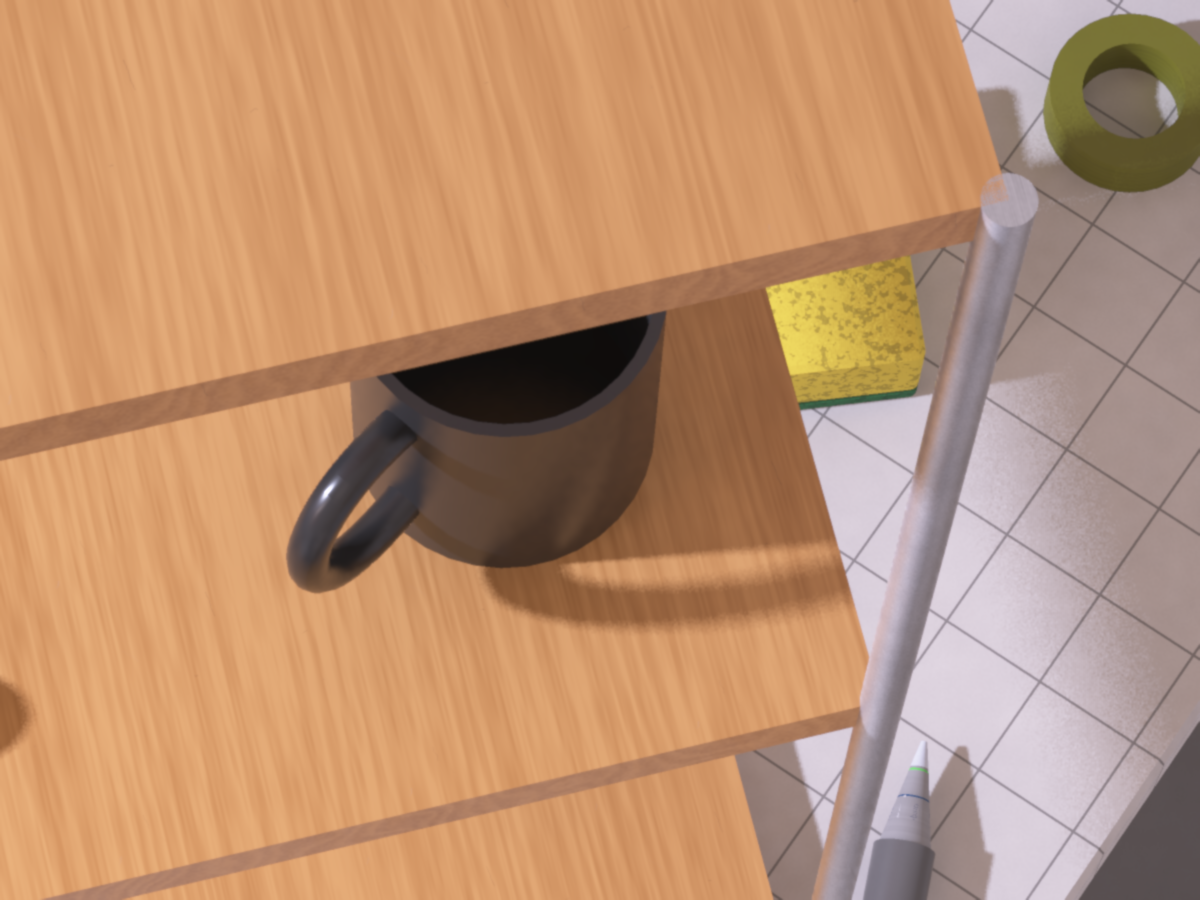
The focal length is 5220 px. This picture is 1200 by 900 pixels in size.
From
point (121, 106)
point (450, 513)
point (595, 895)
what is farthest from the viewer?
point (595, 895)

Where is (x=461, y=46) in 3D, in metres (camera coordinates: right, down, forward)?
(-0.025, -0.073, 0.942)

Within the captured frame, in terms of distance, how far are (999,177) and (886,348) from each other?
0.629 metres

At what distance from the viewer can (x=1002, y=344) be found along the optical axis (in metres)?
1.604

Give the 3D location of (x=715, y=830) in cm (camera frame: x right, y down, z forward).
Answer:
(3.4, 11.2, 153.3)

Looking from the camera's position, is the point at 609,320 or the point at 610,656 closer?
the point at 609,320

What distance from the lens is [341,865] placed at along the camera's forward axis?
1.526 metres

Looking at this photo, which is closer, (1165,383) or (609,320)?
(609,320)

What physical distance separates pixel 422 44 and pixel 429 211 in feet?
0.107

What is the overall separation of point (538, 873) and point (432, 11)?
0.617m

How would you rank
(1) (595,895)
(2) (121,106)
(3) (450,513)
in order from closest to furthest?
(2) (121,106), (3) (450,513), (1) (595,895)

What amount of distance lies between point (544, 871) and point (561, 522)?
33.4 cm

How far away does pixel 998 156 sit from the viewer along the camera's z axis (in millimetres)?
1625

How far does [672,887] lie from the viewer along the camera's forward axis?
1527mm

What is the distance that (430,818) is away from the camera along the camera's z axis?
1222 millimetres

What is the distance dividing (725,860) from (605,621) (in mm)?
312

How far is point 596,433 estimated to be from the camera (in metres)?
1.164

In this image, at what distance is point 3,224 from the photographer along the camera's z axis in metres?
0.928

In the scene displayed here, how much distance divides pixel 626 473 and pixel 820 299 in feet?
1.200

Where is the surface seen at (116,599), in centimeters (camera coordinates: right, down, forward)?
(-11.4, 3.5, 122.9)

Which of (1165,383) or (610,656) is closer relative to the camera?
(610,656)

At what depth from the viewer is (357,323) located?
924mm

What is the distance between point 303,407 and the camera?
1246 mm
